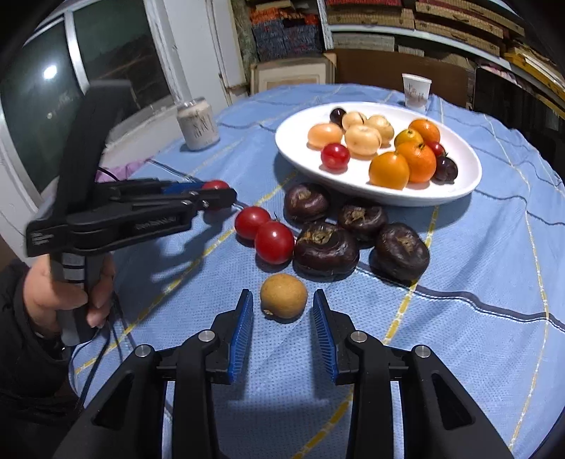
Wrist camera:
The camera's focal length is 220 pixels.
Which direction, left or right, in the image should the small tan round fruit at 283,293 be carried to place it onto the paper cup? right
In a depth map from this camera where larger values mean farther, would the paper cup have a larger value than the red cherry tomato at 273,239? yes
If the photo is rotated 180 degrees, on which side of the red cherry tomato at 273,239 does the paper cup appear, left or right? left
Would a stick that only spans the distance from the camera to the paper cup be long enough to touch the red cherry tomato at 273,239 from the camera? yes
